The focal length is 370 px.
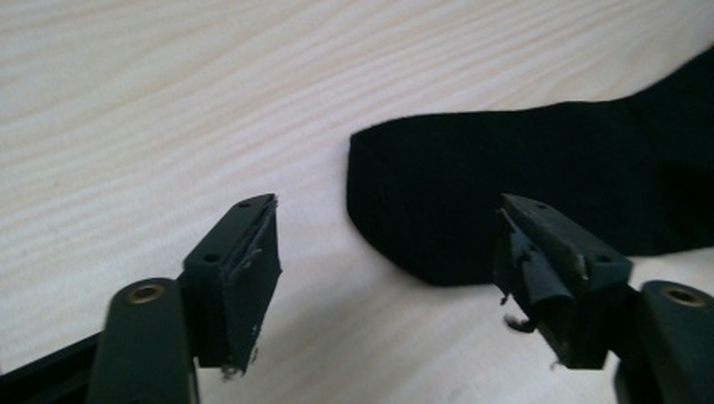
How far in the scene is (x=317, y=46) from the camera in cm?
18.3

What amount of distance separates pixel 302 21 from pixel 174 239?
0.416 ft

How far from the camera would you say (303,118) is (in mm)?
164

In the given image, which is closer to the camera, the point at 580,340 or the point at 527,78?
the point at 580,340

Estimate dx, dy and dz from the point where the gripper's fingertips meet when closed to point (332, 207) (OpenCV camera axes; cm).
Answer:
(-2.0, -0.5, 3.5)

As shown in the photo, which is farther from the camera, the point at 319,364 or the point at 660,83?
the point at 660,83

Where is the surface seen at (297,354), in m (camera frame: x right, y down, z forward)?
(-0.021, 0.052, 0.125)

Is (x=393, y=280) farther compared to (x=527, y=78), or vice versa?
(x=527, y=78)

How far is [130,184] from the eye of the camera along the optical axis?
14.2cm

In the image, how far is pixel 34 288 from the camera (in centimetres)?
12.3

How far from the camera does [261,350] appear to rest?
4.90 inches

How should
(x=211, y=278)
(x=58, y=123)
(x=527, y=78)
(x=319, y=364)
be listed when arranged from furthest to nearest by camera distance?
(x=527, y=78), (x=58, y=123), (x=319, y=364), (x=211, y=278)

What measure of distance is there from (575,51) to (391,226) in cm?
15.8

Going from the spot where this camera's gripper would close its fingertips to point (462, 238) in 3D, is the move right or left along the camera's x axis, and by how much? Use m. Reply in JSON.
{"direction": "right", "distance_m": 0.034}

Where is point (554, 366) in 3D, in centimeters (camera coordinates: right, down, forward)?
(7.3, 6.1, 13.5)

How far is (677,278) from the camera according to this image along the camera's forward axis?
0.156m

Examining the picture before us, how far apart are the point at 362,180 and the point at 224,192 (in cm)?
5.6

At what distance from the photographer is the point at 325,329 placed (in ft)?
0.426

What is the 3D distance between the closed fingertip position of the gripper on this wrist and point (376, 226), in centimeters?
3.4

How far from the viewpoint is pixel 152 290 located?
0.229 feet

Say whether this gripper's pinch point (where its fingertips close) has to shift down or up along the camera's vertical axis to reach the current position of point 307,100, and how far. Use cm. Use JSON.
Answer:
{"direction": "up", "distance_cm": 5.5}

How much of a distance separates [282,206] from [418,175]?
0.059 metres

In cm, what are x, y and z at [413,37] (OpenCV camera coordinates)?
(3.0, -8.8, 19.4)

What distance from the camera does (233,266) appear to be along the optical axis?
7.3cm

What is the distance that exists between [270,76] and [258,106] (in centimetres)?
1.8

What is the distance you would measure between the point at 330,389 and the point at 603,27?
0.251 meters

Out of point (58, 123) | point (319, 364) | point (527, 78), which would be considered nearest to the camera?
point (319, 364)
